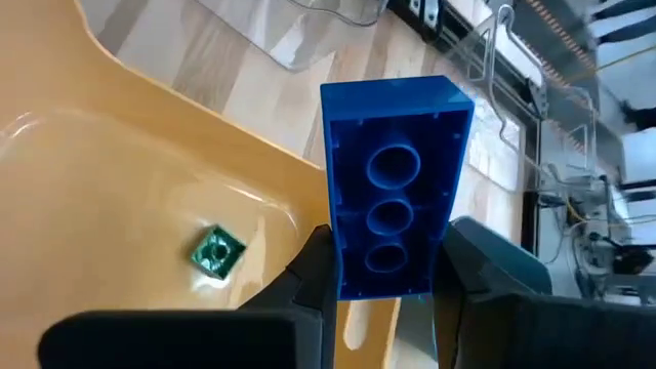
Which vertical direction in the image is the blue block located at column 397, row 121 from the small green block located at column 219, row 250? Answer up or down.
up
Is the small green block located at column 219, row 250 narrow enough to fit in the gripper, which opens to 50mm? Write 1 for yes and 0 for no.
1
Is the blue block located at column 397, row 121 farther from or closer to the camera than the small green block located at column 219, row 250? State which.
closer
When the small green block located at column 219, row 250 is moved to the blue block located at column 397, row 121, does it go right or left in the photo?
right
